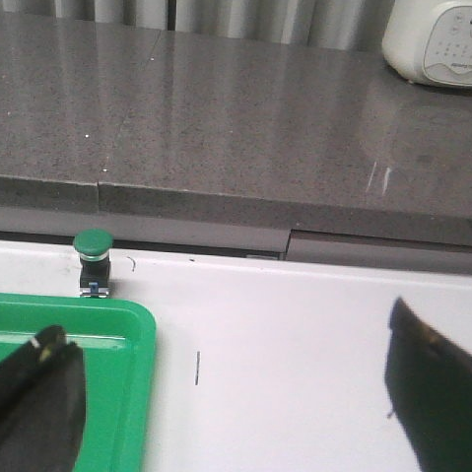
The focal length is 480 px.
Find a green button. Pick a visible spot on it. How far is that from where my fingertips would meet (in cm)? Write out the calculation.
Where the fingertips would meet: at (234, 357), depth ~ 11.7 cm
Green button: at (92, 242), depth ~ 48.1 cm
Ahead = object depth - fingertip depth = 48.1 - 11.7 = 36.4 cm
Right of the fingertips ~ -13.1 cm
Down from the fingertips ~ -1.3 cm
Straight-line distance = sqrt(ahead**2 + right**2 + down**2) = sqrt(36.4**2 + (-13.1)**2 + (-1.3)**2) = 38.7 cm
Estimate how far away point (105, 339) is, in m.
0.478
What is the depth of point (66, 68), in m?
0.786
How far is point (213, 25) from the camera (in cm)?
102.5
